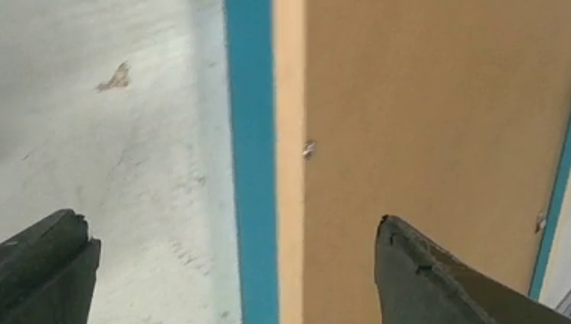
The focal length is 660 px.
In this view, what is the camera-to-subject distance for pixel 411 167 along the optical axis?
0.316 meters

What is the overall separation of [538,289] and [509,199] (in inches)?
6.73

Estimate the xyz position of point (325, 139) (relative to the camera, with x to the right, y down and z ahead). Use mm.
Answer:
(15, -8, 250)

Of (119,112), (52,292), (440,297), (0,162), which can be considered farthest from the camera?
(119,112)

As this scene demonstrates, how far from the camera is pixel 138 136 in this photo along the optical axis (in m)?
0.193

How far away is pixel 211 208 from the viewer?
0.230m

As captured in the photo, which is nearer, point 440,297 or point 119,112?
point 440,297

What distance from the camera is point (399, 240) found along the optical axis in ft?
0.414

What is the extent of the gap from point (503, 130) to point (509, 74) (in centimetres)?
3.5

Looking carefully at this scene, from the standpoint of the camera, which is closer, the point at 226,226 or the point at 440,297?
the point at 440,297

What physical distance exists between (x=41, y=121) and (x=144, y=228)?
0.179ft

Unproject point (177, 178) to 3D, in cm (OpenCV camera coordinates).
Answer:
(-3.5, 0.5, 21.2)

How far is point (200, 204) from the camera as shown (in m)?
0.224

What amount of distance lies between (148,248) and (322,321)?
109 millimetres

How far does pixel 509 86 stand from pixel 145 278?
0.250 metres

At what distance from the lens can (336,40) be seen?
0.237 meters

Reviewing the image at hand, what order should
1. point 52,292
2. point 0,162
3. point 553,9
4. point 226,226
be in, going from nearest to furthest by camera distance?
point 52,292 < point 0,162 < point 226,226 < point 553,9

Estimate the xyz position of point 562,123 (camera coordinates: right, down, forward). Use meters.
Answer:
(0.198, -0.028, 0.482)

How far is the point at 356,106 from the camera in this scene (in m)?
0.260

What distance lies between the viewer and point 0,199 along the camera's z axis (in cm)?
16.5

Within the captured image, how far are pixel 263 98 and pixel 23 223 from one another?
3.22 inches

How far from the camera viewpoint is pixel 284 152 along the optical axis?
0.727 ft
